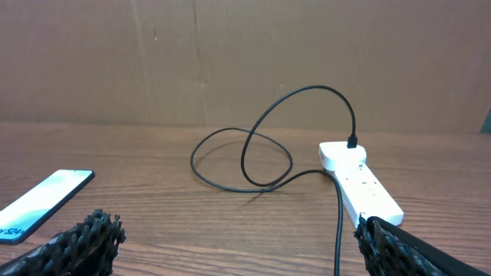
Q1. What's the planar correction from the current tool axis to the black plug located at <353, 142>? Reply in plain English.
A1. Go 7 inches right and 4 inches down.

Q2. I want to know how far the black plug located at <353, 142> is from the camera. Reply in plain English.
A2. Somewhere near 16 inches.

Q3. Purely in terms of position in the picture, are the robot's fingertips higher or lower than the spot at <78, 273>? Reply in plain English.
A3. In the picture, the robot's fingertips appear higher than the spot at <78, 273>.

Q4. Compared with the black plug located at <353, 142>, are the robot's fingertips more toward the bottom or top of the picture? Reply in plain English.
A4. The robot's fingertips are nearer the bottom of the picture than the black plug located at <353, 142>.

